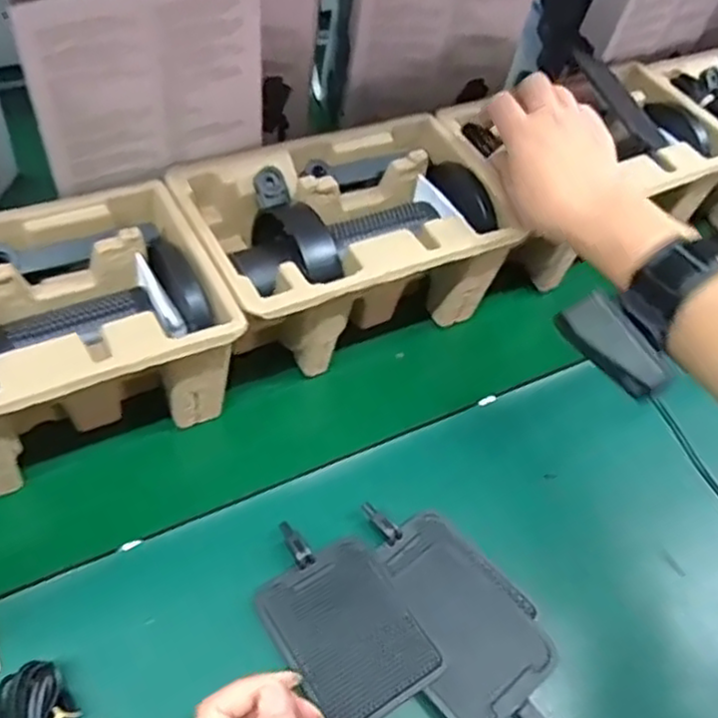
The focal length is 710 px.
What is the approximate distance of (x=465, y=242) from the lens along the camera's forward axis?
495mm

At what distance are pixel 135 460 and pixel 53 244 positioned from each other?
0.507 feet

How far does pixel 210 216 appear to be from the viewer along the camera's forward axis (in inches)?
19.97

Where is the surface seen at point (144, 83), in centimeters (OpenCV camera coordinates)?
(-13.4, -17.0, 44.3)

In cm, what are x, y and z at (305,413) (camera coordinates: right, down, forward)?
(-4.1, 4.2, 53.8)

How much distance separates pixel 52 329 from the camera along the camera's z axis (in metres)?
0.422

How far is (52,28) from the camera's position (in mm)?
393

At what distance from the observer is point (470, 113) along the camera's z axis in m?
0.595

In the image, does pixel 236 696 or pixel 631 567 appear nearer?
pixel 236 696

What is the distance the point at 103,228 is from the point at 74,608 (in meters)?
0.245

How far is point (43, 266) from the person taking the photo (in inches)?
18.03

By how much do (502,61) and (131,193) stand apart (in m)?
0.362

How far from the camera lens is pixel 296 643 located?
400 millimetres

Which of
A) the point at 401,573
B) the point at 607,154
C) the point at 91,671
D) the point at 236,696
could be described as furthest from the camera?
the point at 607,154

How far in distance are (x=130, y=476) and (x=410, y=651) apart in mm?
223

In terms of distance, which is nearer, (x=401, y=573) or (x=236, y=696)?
(x=236, y=696)

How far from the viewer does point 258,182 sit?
0.509 metres

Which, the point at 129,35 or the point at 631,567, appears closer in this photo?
the point at 129,35

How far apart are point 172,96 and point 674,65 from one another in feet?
1.639

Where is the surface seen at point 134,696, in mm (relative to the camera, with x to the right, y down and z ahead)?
(-128, 192, 385)

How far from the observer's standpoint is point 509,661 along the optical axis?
0.406m

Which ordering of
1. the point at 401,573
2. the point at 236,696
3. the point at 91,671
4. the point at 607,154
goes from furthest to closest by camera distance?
the point at 607,154 → the point at 401,573 → the point at 91,671 → the point at 236,696

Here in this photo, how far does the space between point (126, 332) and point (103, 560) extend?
0.146 m
